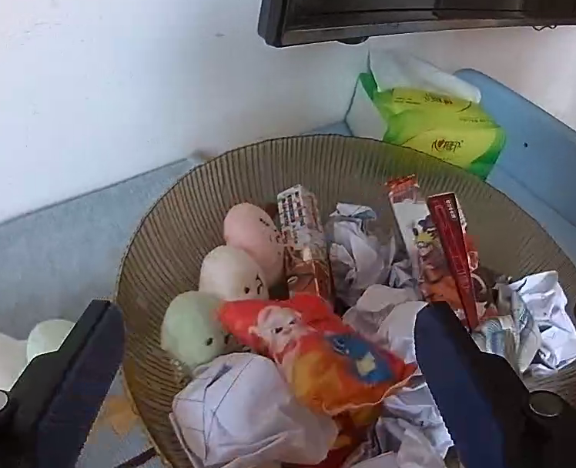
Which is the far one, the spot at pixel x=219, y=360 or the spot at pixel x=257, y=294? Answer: The spot at pixel x=257, y=294, I'd say.
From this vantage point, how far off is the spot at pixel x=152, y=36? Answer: It's 27.9 centimetres away.
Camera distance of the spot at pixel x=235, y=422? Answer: Estimated at 17.2 centimetres.
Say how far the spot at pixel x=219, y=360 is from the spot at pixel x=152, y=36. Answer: About 20.8 centimetres.
